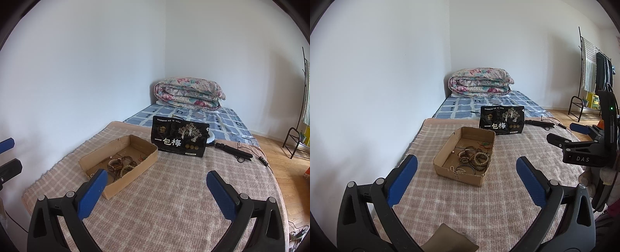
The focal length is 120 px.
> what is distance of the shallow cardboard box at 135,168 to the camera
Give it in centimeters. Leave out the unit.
35.0
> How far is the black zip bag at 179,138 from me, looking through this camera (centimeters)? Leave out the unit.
49.3
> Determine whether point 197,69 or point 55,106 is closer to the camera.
point 55,106
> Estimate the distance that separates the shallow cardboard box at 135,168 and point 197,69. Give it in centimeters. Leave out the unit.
156.0
